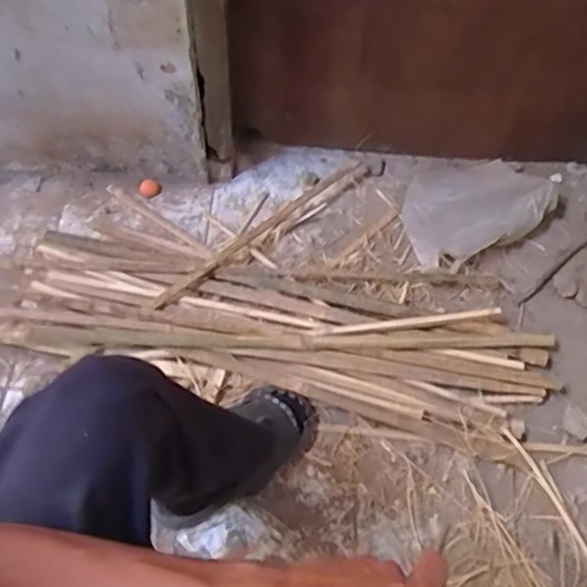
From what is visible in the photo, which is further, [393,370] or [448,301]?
[448,301]

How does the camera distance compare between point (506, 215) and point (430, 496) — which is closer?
point (430, 496)

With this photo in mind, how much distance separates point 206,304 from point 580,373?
70.0 cm

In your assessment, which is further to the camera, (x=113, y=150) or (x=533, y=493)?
(x=113, y=150)

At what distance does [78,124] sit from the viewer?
4.206 ft

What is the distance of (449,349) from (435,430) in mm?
147

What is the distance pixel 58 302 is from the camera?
116.6cm

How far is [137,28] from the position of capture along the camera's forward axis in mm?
1040

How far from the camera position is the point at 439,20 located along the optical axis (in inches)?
45.26

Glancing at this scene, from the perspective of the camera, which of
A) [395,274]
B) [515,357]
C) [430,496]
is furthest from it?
[395,274]

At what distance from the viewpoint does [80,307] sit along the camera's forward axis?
1.15 m

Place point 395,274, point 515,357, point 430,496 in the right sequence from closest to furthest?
point 430,496, point 515,357, point 395,274

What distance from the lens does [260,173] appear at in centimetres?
141.0

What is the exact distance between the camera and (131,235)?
4.312ft

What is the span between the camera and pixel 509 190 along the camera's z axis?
1309 mm

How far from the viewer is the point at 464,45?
1.19m

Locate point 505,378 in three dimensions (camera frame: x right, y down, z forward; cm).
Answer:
(37.6, 15.1, 111.6)

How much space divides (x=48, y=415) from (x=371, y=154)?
107.8cm

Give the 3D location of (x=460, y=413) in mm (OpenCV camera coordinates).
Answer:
(284, 203, 1065)

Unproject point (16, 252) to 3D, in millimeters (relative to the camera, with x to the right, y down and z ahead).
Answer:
(-570, -84, 1292)

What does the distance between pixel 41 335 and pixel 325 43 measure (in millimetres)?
763

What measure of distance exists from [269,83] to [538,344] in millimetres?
743

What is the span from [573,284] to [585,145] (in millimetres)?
355
